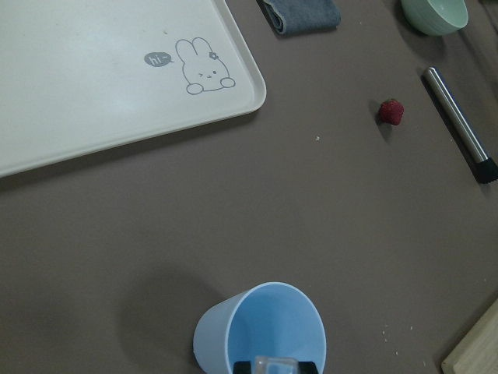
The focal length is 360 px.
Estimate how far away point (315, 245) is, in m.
0.376
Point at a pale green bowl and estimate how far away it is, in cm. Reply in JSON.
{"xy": [436, 17], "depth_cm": 57.4}
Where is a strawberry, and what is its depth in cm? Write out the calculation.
Pixel: (391, 109)
Edges: (387, 122), (395, 99)
Size in the image = sqrt((395 - 387)^2 + (122 - 99)^2) = 24 px
Real size ≈ 3.2 cm
Depth = focal length * real size / size in the image = 360 * 3.2 / 24 = 48.0 cm
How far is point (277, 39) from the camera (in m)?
0.449
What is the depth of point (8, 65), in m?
0.283
